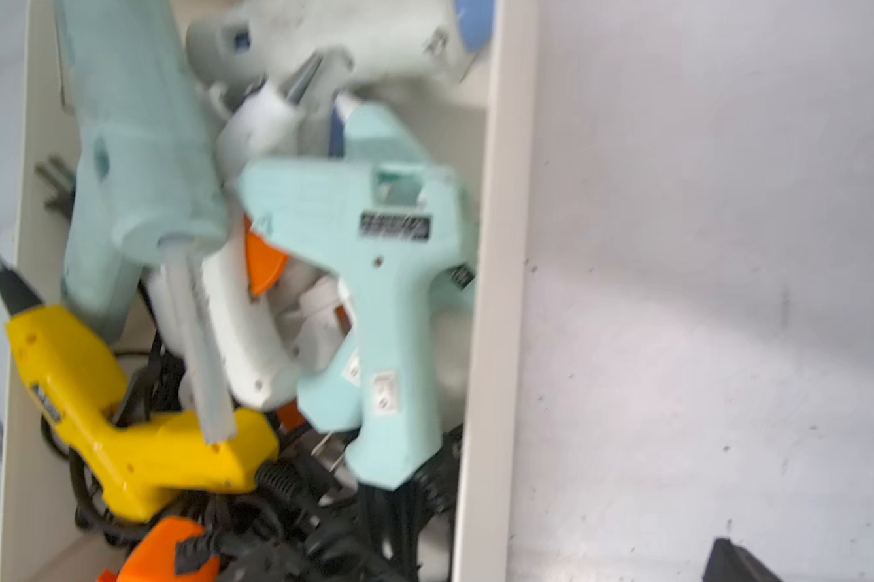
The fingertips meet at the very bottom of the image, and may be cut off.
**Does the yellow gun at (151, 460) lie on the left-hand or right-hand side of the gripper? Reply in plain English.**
Relative to my fingers, the yellow gun at (151, 460) is on my left.

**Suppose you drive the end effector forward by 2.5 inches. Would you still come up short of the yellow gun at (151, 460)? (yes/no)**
yes

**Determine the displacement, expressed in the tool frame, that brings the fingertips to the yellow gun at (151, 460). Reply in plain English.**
The fingertips will meet the yellow gun at (151, 460) after a gripper-frame move of 6.4 inches left, 2.2 inches down and 3.6 inches forward.

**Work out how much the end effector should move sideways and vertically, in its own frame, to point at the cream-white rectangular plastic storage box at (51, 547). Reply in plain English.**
To center the cream-white rectangular plastic storage box at (51, 547) on the tool axis, the gripper moves 9.7 inches left and 4.8 inches down.

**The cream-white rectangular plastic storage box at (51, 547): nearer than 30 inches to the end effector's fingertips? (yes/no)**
yes

